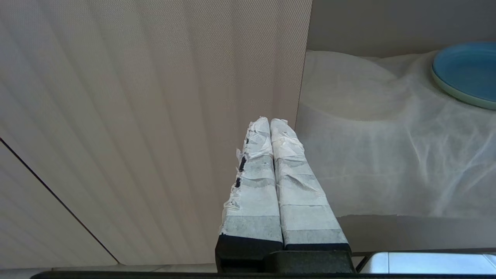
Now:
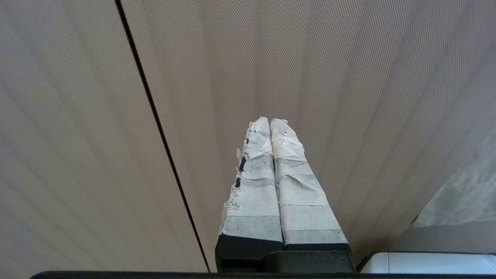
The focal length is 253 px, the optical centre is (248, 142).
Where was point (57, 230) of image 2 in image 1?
out of view
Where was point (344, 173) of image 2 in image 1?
[172, 158]
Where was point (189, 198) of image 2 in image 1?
[39, 177]
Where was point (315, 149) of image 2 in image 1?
[127, 134]
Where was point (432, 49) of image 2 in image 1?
[175, 38]
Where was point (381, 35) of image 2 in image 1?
[115, 24]
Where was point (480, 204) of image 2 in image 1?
[345, 198]
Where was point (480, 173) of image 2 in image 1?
[329, 166]
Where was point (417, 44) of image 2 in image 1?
[157, 34]
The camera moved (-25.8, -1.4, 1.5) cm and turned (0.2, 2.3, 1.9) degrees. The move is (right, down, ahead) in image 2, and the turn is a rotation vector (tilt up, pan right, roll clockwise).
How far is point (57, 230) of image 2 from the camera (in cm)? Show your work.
In image 1: out of view, so can't triangulate
Depth by eye ≈ 40.6 cm
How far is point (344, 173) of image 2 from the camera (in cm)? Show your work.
In image 1: (172, 158)
Lens distortion: small
With the camera's turn undone = (172, 158) rotated by (-0.2, -2.3, -1.9) degrees = (161, 162)
Disparity in x = 161 - 344 = -183 px
Pixels from centre = 161 - 248 = -87 px
Depth = (focal length × move right - pixels from centre × move ahead) / disparity = (253 × (-25.8) - (-87) × 1.5) / (-183) = (-6527.4 - (-130.5)) / (-183) = -6396.9 / (-183) = 35.0 cm
